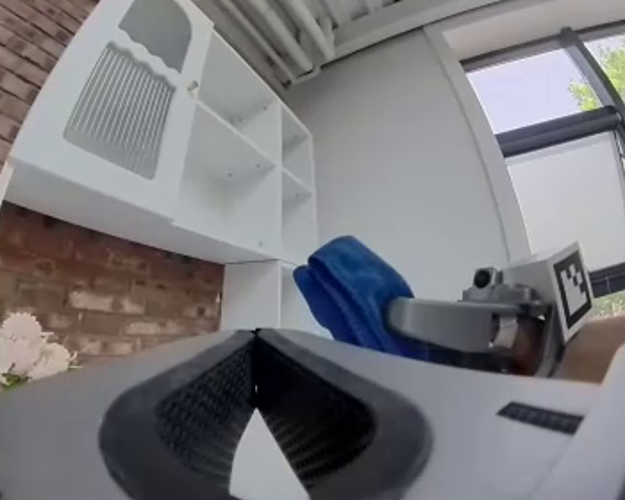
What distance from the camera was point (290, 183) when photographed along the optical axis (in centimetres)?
102.9

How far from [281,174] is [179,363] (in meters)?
0.887

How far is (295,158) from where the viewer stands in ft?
4.020

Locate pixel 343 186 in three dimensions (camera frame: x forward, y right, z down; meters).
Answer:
(1.506, 0.182, -0.350)

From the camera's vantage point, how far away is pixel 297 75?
163.1 centimetres

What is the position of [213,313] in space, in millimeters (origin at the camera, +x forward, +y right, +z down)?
(969, -358, 247)

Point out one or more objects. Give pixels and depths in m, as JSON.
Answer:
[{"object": "blue cloth", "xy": [356, 291], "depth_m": 0.192}]

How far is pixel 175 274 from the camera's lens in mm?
825

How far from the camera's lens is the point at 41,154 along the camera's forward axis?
0.243m

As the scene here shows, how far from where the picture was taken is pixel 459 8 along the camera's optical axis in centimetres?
124.6

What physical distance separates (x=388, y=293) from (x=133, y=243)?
0.749 m

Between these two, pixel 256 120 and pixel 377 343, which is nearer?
pixel 377 343

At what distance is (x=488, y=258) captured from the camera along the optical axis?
113.9 cm

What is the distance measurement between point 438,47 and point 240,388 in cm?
195.9

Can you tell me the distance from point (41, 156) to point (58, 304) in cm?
42.7

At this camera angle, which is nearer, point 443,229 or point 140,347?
point 140,347

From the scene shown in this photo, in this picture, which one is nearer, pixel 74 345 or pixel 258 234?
pixel 74 345

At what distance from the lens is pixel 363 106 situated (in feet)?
5.039
